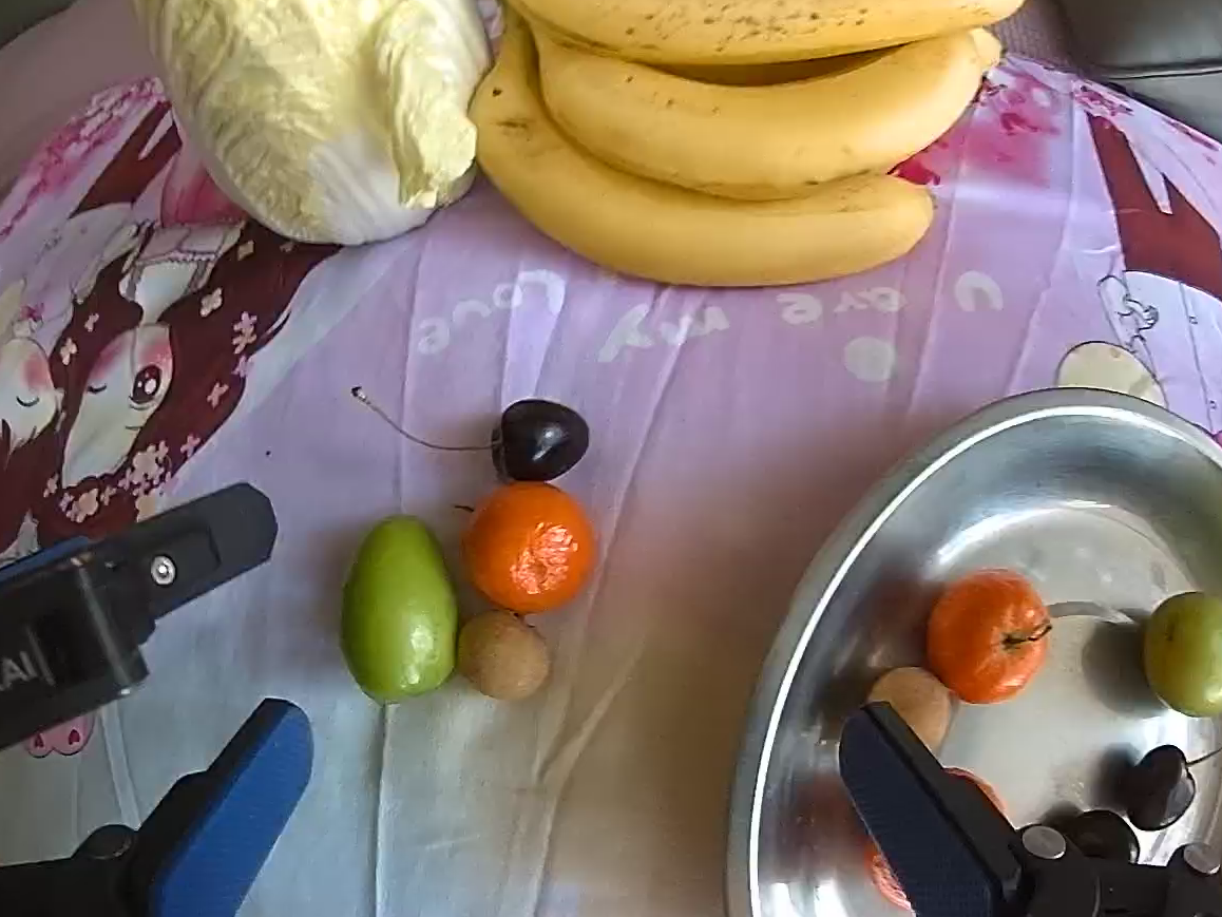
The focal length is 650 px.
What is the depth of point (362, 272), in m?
0.24
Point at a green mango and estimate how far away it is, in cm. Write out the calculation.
Position in the image: (399, 597)
Endpoints: (399, 515), (399, 702)
Apparent span = 702 − 515 = 187 px
Actual span ≈ 5.5 cm
Depth = focal length × actual span / apparent span = 650 × 5.5 / 187 = 19.1 cm
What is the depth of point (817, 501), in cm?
18.8
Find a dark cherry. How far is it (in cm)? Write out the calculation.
Position in the image: (539, 440)
Endpoints: (491, 440), (588, 440)
Apparent span = 588 − 491 = 97 px
Actual span ≈ 2.9 cm
Depth = focal length × actual span / apparent span = 650 × 2.9 / 97 = 19.4 cm
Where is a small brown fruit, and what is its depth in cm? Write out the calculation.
Position in the image: (498, 654)
Endpoints: (466, 622), (539, 689)
Apparent span = √((539 − 466)² + (689 − 622)²) = 99 px
Actual span ≈ 2.8 cm
Depth = focal length × actual span / apparent span = 650 × 2.8 / 99 = 18.4 cm
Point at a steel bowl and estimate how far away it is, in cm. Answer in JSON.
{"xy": [1090, 492], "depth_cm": 16.4}
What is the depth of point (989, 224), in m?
0.20
